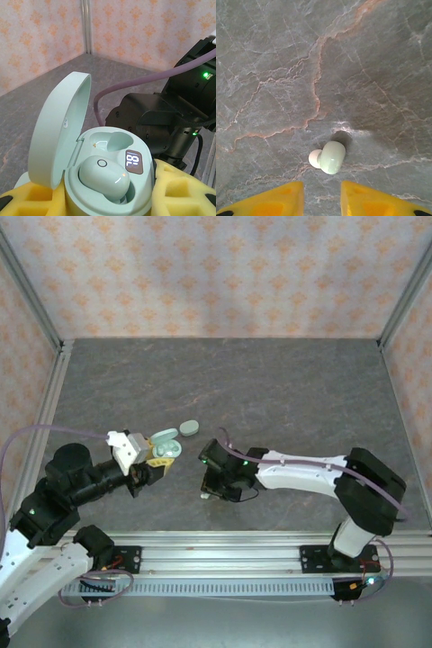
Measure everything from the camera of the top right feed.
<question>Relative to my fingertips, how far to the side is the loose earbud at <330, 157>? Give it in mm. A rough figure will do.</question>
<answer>4 millimetres to the right</answer>
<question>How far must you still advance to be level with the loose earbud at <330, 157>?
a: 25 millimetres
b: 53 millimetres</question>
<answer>a</answer>
